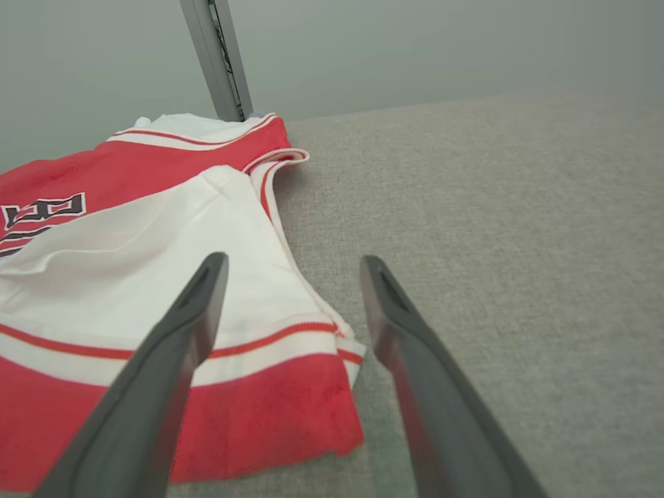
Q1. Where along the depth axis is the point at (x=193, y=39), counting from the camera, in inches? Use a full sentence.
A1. Seen from the camera, the point at (x=193, y=39) lies at a depth of 18.4 inches.

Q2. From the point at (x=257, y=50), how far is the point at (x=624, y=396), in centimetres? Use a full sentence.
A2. The straight-line distance between the point at (x=257, y=50) and the point at (x=624, y=396) is 54.8 centimetres.

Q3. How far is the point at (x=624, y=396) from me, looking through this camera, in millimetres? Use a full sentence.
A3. The point at (x=624, y=396) is at a depth of 123 millimetres.

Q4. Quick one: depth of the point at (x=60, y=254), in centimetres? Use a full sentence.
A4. The distance between the lens and the point at (x=60, y=254) is 13.6 centimetres.

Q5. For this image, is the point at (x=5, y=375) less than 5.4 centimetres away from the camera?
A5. nope

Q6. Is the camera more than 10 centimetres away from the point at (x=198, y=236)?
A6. yep

